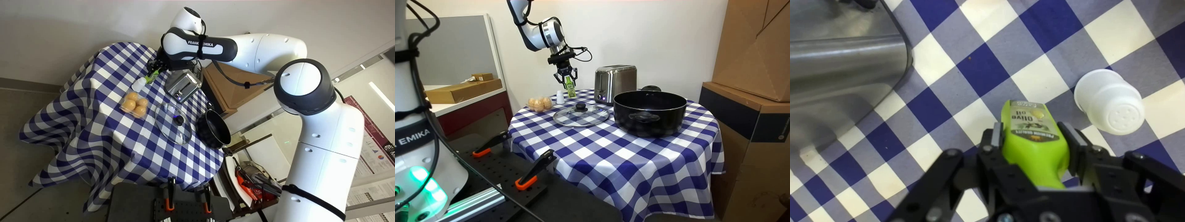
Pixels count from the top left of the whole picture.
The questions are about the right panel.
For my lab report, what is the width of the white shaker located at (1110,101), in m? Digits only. 0.039
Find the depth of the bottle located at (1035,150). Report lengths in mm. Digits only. 134
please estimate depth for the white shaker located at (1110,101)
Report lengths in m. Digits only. 0.158
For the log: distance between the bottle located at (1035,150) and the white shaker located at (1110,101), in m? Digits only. 0.069
